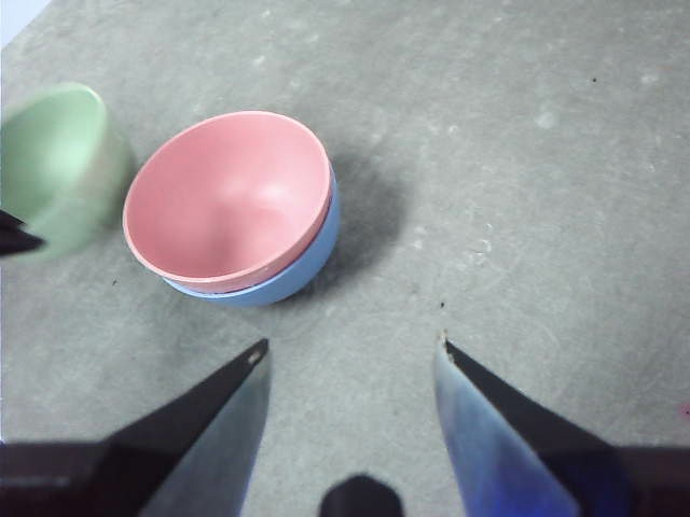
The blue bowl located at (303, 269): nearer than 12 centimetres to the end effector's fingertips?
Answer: no
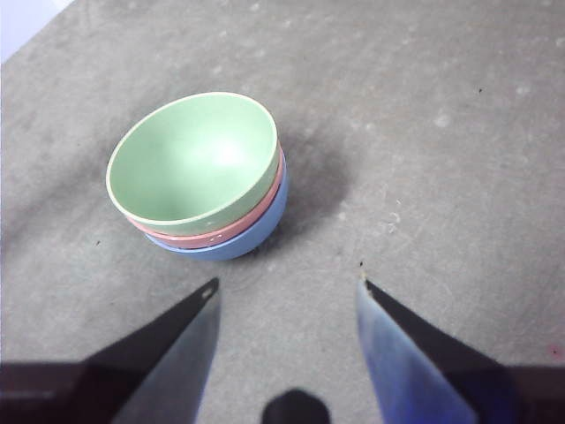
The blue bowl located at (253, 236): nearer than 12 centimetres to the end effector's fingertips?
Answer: no
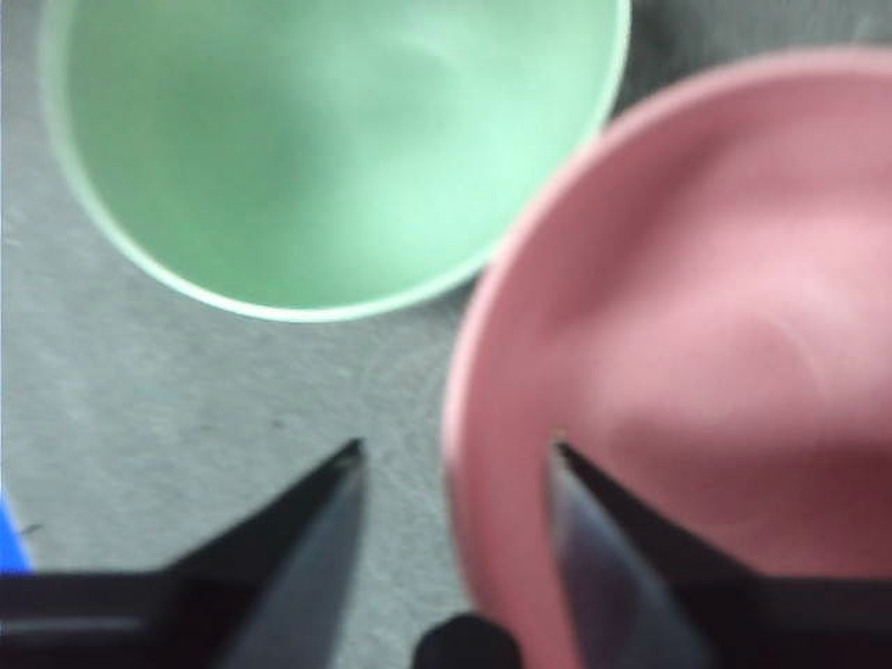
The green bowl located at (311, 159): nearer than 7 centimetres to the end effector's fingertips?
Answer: no
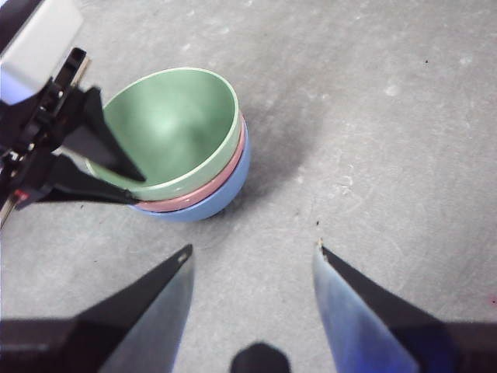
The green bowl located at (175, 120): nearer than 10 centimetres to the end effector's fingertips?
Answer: no
